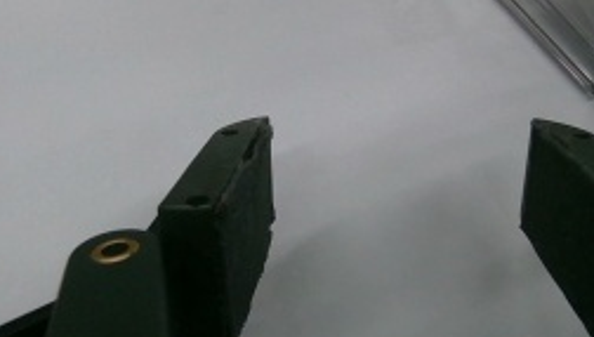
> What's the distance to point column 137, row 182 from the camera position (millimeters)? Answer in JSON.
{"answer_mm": 133}
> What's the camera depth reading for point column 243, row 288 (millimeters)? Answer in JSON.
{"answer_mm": 79}
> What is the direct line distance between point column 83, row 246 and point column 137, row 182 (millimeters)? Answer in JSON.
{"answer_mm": 66}
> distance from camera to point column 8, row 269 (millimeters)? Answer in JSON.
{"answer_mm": 125}
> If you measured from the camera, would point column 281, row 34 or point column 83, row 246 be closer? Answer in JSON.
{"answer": "point column 83, row 246"}
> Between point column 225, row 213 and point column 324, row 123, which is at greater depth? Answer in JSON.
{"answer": "point column 324, row 123"}
